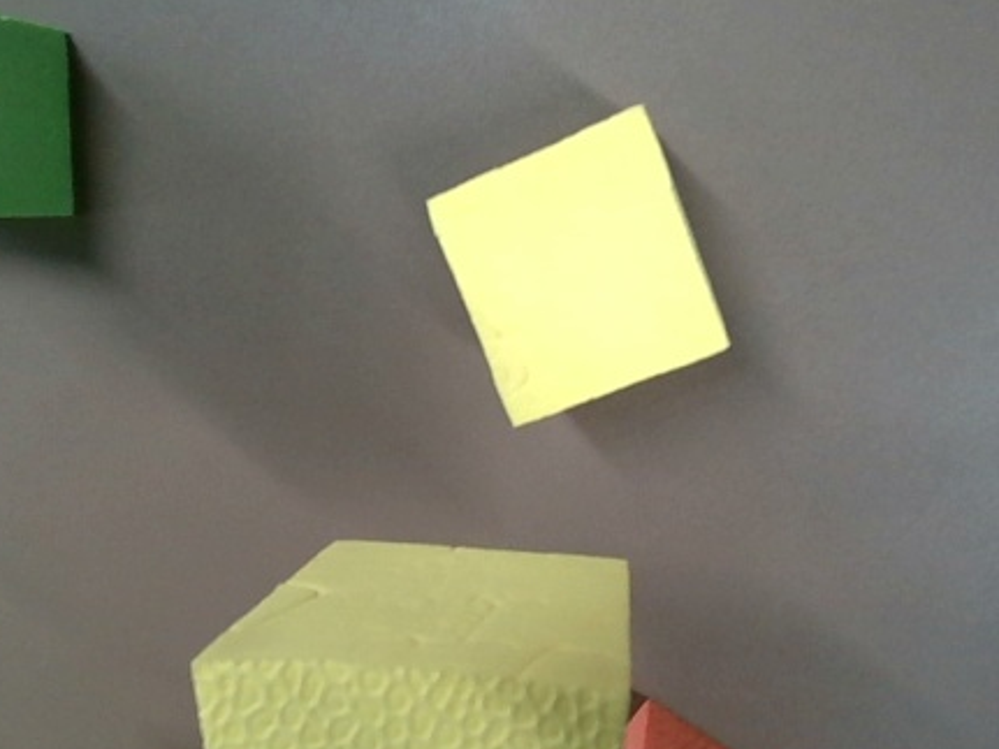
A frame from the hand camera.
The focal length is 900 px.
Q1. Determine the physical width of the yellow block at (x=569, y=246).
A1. about 5.8 cm

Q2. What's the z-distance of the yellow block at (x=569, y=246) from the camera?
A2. about 22.3 cm

